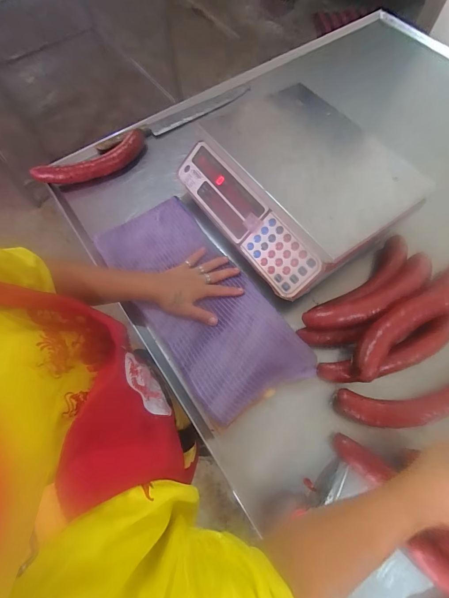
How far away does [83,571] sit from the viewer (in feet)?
0.507

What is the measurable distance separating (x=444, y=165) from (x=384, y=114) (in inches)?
12.33

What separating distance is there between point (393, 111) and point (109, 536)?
4.465 ft

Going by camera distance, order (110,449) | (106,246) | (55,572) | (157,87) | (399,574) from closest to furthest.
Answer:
(55,572), (110,449), (399,574), (106,246), (157,87)

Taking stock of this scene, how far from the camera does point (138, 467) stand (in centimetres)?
23.6

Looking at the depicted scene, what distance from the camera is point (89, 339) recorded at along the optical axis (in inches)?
10.78

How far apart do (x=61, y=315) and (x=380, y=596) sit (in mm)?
503

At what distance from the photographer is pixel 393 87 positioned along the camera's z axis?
97.3 centimetres

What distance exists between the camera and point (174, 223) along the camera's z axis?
0.577 metres

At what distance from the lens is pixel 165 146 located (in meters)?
0.678

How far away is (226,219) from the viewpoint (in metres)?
0.533

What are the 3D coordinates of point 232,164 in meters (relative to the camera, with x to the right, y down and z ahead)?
(0.014, -0.243, 0.519)

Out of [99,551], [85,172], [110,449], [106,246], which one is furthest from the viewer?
[85,172]

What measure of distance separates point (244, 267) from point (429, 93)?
3.295 ft

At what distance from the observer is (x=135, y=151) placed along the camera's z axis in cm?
65.3

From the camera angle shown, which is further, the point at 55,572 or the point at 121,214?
the point at 121,214

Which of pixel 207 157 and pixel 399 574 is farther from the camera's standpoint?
pixel 207 157

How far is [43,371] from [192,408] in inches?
11.15

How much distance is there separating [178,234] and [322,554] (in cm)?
51.2

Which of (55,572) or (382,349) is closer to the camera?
(55,572)

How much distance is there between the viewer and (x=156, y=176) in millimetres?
635

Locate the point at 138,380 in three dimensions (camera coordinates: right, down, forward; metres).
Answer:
(-0.096, 0.091, 0.318)

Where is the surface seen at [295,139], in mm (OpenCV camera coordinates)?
(129, -290, 520)
